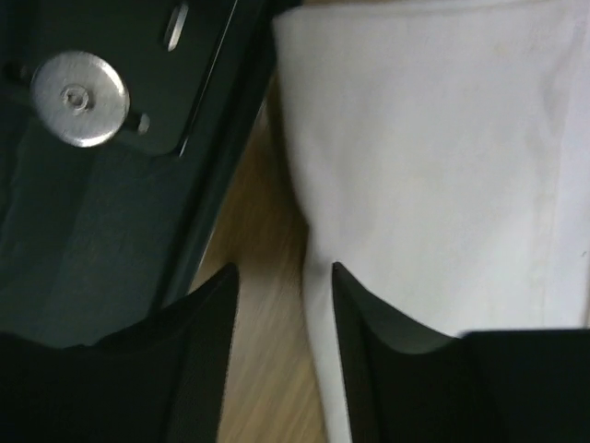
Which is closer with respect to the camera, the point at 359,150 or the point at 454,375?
the point at 454,375

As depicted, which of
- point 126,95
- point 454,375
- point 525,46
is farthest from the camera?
point 525,46

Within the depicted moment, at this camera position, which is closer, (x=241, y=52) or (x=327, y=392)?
(x=241, y=52)

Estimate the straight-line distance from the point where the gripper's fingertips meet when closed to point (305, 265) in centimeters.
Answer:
1.6

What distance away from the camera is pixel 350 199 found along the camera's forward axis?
0.157 meters

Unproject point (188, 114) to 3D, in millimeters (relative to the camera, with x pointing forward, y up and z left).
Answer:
(133, 40, 40)

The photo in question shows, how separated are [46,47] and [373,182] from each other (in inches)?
5.05

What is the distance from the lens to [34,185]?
0.133 m

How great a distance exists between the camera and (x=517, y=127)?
0.160m

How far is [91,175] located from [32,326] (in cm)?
7.0

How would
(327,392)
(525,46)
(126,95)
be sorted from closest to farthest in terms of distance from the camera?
(126,95), (525,46), (327,392)

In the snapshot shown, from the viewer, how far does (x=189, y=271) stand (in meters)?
0.154

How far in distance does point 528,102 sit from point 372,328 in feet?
0.448

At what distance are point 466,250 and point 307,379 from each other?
0.101 m

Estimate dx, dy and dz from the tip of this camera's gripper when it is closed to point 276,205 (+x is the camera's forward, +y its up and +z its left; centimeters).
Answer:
(0.3, 2.7, 0.3)

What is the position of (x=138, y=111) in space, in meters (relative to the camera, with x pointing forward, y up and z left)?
(0.128, 0.040, 0.057)

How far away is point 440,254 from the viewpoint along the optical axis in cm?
17.2

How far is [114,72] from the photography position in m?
0.122

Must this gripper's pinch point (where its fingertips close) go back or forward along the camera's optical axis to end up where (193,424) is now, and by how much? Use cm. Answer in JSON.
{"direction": "back", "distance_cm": 6.2}

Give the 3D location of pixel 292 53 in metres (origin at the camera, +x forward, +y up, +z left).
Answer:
(0.135, 0.063, 0.002)

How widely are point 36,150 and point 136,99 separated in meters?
0.042

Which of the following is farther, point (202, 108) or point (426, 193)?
point (426, 193)

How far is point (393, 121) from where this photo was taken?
149 millimetres

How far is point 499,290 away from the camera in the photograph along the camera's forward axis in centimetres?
18.4

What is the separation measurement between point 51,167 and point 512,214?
199 millimetres

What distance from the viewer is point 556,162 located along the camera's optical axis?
16.8 centimetres

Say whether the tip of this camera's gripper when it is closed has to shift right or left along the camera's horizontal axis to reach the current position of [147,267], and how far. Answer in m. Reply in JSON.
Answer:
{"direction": "left", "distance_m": 0.057}
